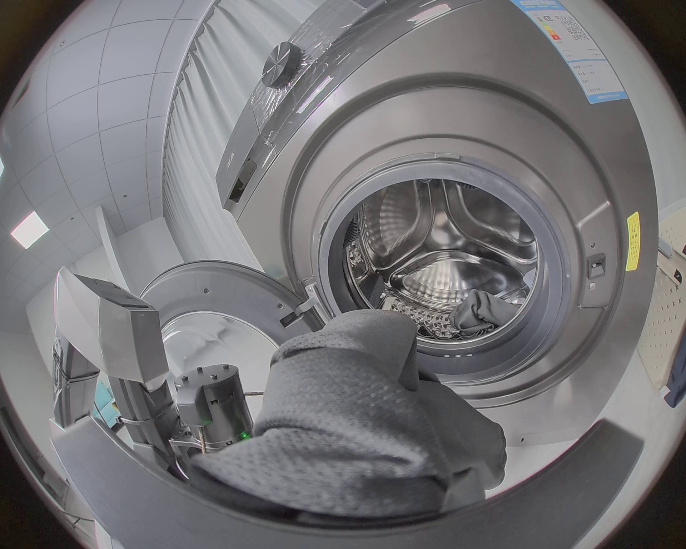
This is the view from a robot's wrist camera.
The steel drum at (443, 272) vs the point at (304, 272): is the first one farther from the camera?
Yes.
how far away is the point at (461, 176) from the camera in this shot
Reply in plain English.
Somewhere near 12.9cm.
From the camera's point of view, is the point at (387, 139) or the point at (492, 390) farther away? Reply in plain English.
The point at (492, 390).
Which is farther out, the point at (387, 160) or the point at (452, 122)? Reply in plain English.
the point at (387, 160)
